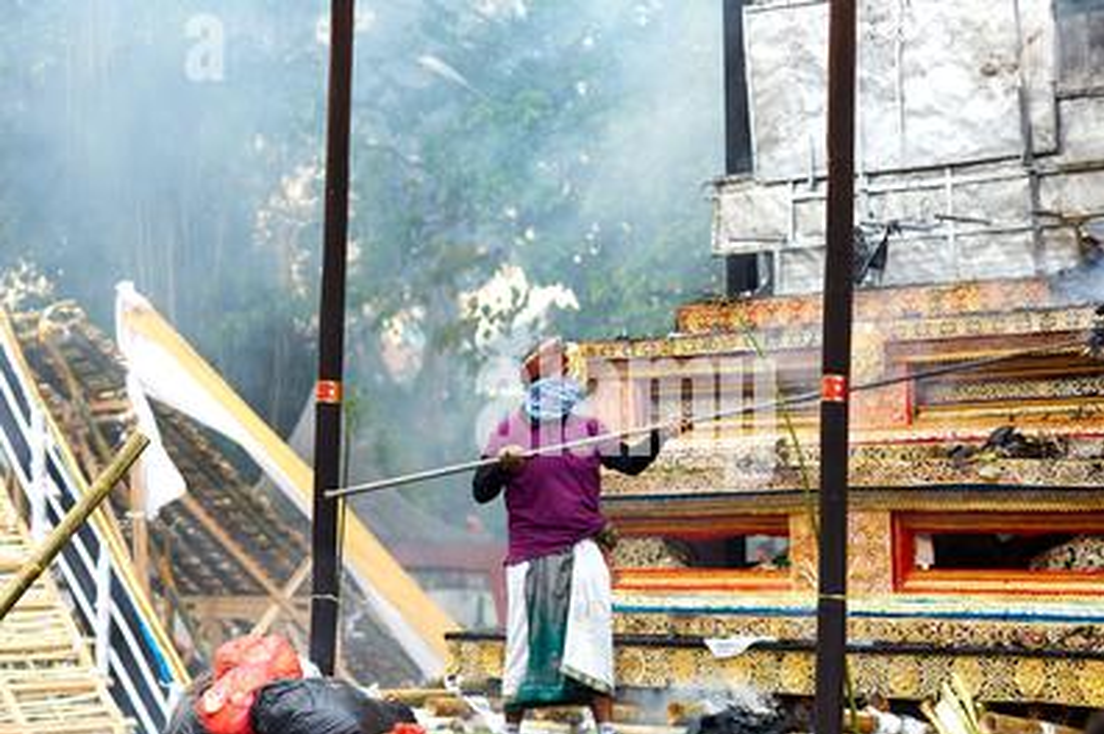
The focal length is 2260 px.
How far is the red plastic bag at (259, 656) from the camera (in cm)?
1002.3
